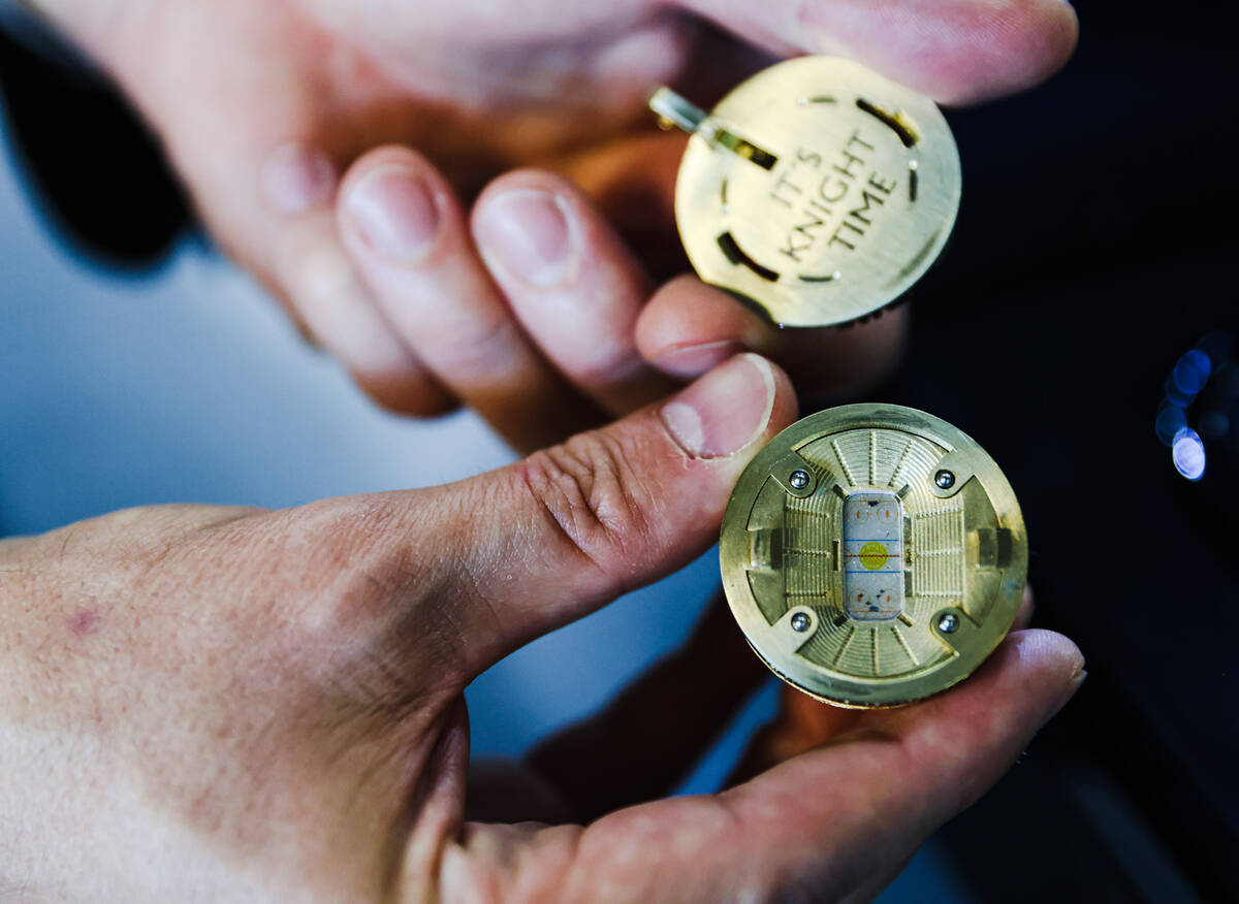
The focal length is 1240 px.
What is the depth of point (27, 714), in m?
0.157
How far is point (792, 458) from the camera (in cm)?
16.5
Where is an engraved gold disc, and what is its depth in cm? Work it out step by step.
Pixel: (814, 188)
Endpoints: (677, 179), (958, 200)
Apparent size = sqrt((958 - 677)^2 + (200 - 179)^2) = 282 px
Actual size: about 4.2 cm
Distance from the camera = focal length * actual size / apparent size = 1240 * 4.2 / 282 = 18.5 cm
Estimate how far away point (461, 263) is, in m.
0.220
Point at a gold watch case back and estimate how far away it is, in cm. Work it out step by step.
Pixel: (874, 555)
Endpoints: (723, 530), (1024, 577)
Apparent size = sqrt((1024 - 723)^2 + (577 - 530)^2) = 305 px
Actual size: about 4.0 cm
Distance from the camera = focal length * actual size / apparent size = 1240 * 4.0 / 305 = 16.3 cm
